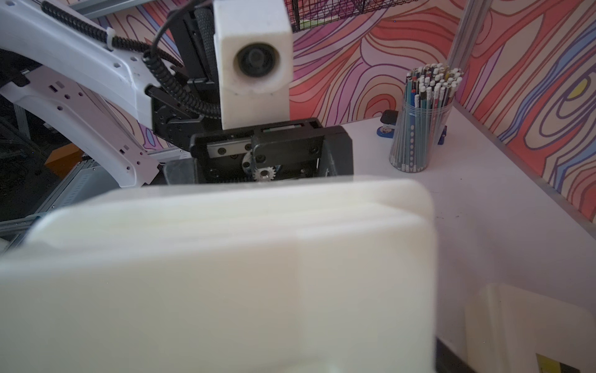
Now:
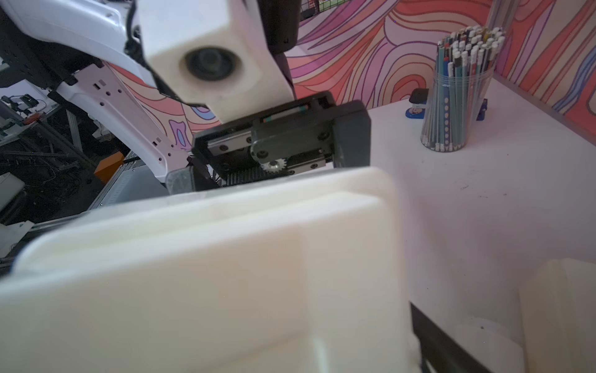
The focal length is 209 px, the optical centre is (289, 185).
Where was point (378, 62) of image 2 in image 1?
[354, 79]
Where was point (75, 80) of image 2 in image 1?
[27, 81]
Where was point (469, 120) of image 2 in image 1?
[431, 146]
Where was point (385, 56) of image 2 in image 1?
[360, 75]
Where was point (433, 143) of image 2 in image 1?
[399, 163]
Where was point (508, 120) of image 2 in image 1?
[463, 145]
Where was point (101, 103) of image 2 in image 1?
[59, 108]
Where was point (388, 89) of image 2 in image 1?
[361, 106]
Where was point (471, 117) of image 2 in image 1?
[433, 144]
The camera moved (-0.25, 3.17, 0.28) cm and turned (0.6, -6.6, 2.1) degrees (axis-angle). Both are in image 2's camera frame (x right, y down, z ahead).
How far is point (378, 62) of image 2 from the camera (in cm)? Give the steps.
In image 1: (354, 79)
Lens distortion: small, but non-square pixels can throw off triangulation
Depth ≈ 57.1 cm
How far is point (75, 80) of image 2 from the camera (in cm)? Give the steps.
In image 1: (27, 81)
Lens distortion: small, but non-square pixels can throw off triangulation
Depth ≈ 28.0 cm
